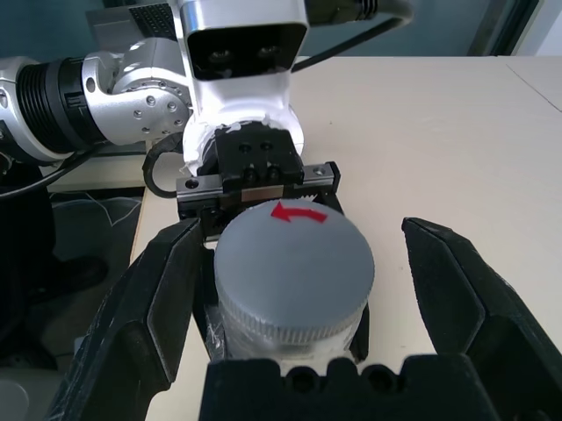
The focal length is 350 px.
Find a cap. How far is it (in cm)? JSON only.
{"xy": [292, 263], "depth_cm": 10.8}
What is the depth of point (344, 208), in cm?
37.9
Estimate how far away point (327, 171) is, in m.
0.171
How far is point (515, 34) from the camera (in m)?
1.417
